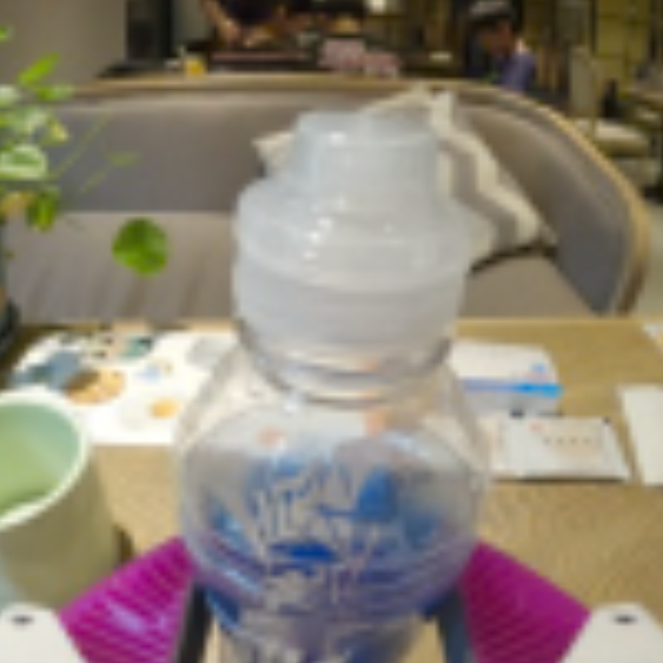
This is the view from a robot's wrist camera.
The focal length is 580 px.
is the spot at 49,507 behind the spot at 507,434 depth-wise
No.
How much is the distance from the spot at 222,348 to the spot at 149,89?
1062 mm.
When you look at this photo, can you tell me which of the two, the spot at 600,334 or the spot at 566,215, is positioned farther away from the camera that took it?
The spot at 566,215.
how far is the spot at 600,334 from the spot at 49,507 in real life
483 mm.
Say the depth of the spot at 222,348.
480 mm.
